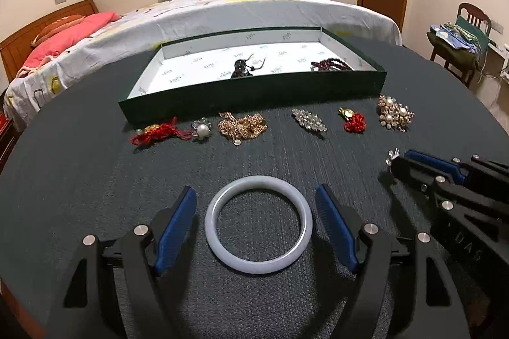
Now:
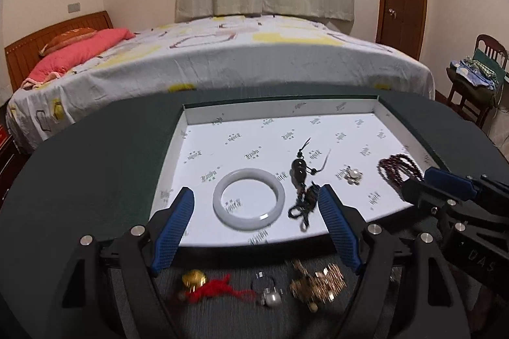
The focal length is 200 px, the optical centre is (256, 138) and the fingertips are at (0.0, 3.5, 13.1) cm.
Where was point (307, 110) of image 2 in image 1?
[257, 40]
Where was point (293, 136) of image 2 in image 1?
[242, 54]
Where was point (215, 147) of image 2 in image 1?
[183, 66]
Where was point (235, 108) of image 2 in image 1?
[200, 42]
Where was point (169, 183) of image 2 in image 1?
[145, 85]
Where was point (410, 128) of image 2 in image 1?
[351, 47]
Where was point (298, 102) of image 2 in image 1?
[249, 34]
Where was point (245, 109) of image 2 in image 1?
[207, 42]
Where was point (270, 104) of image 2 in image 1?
[227, 37]
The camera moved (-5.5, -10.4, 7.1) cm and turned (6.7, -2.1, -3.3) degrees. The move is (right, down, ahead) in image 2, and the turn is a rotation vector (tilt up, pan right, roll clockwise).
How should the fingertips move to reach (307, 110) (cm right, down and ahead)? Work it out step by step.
In image 1: (257, 40)
Lens distortion: too large to triangulate
Depth by eye ≈ 30.5 cm
Right of the camera ≈ 8.0 cm
Down from the camera ≈ -4.3 cm
From the fingertips = (right, down, depth) - fingertips = (8.0, -4.3, 30.5) - (0.0, 3.5, 13.1) = (8.0, -7.8, 17.4) cm
Between the fingers? no
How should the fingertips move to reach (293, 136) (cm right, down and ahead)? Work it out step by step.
In image 1: (242, 54)
Lens distortion: too large to triangulate
Depth by eye ≈ 27.0 cm
Right of the camera = (x - centre x) × depth / focal length = (293 - 256) × 27.0 / 200 = 5.0 cm
Down from the camera = (y - centre y) × depth / focal length = (136 - 138) × 27.0 / 200 = -0.3 cm
From the fingertips = (right, down, depth) - fingertips = (5.0, -0.3, 27.0) - (0.0, 3.5, 13.1) = (5.0, -3.8, 13.9) cm
Between the fingers? no
